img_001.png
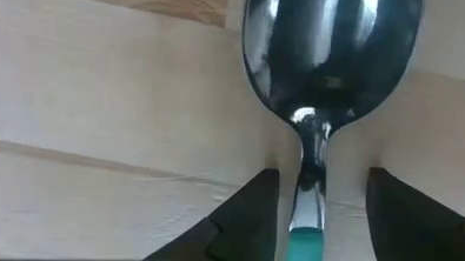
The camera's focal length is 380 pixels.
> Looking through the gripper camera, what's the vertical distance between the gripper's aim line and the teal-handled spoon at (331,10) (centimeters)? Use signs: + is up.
4.9
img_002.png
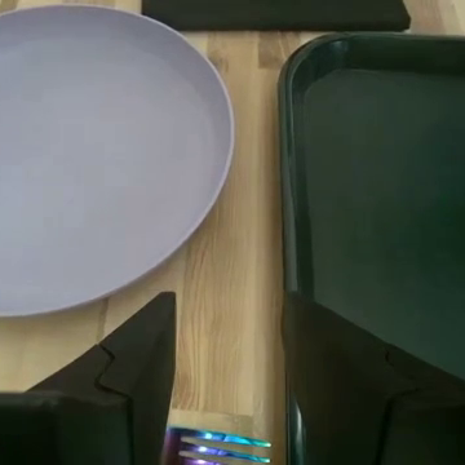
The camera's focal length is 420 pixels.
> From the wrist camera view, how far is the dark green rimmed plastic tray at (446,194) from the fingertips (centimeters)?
24.0
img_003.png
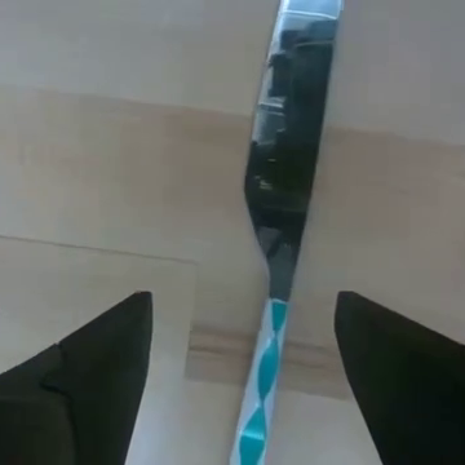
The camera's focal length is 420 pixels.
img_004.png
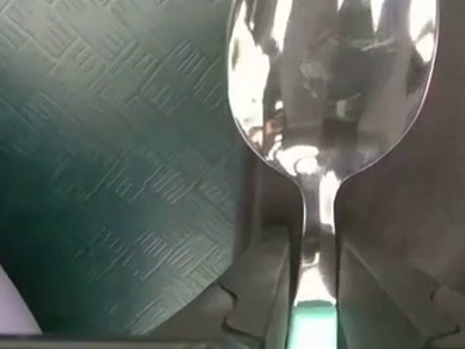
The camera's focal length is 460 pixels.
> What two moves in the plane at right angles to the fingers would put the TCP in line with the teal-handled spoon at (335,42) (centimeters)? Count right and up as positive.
0.2, 4.7
